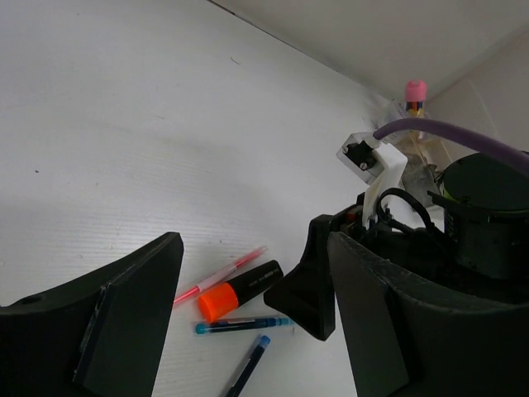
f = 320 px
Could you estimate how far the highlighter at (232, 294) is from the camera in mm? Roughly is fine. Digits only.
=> 305
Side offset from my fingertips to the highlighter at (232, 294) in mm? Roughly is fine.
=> 26 to the left
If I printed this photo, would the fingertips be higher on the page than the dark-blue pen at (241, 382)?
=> yes
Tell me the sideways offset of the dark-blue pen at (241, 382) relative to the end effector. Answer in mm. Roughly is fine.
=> 16 to the left
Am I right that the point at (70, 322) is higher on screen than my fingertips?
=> no
